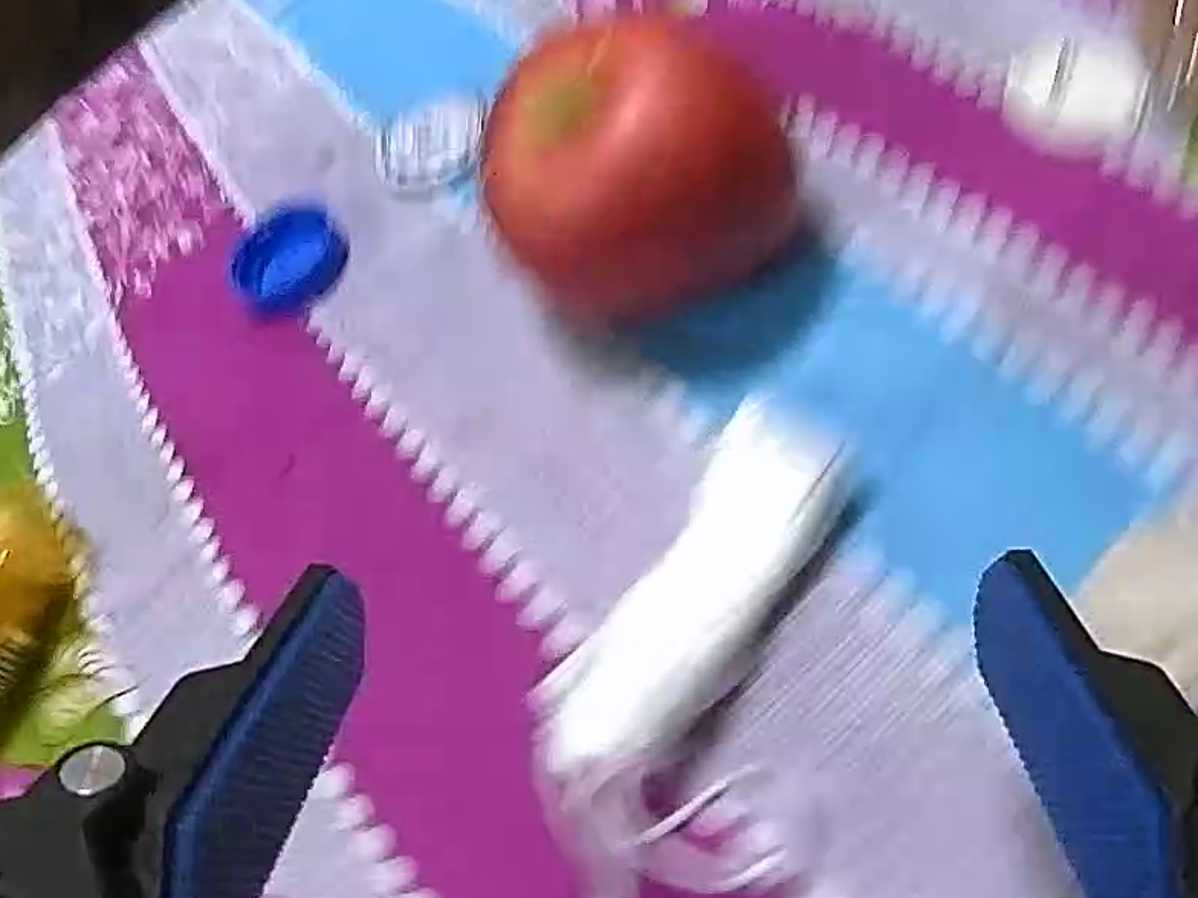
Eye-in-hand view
**To make space for a caption beside the blue bottle cap @ (x=288, y=258), away from the red apple, should the image be padded on the right or left edge?
(1) left
(2) right**
(1)

**Which way would a fan aimed from the white crumpled wrapper at the blue bottle cap @ (x=288, y=258) push the air, right or left as seen by the camera?
(1) right
(2) left**
(2)

**Does a band rising from the image's bottom edge touch the red apple before it touches the white crumpled wrapper?
(1) no
(2) yes**
(1)

**Would it be a mistake to say the white crumpled wrapper is farther from the camera than the blue bottle cap @ (x=288, y=258)?
(1) no
(2) yes**
(2)

